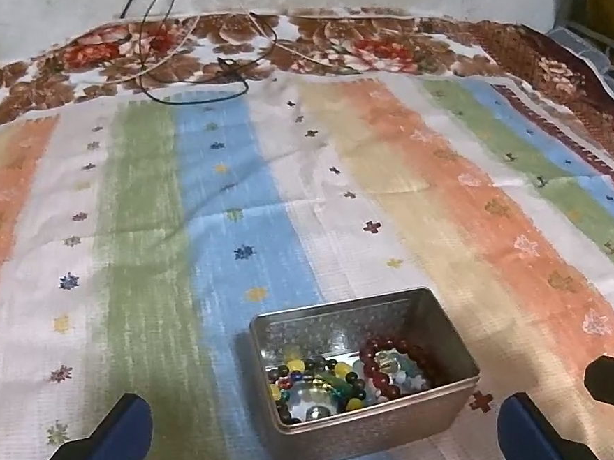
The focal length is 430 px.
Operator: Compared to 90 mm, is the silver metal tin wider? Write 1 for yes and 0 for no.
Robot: 1
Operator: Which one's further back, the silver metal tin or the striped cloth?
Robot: striped cloth
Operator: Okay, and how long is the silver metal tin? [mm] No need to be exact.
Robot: 167
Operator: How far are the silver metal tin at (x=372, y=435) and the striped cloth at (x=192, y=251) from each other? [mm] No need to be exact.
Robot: 263
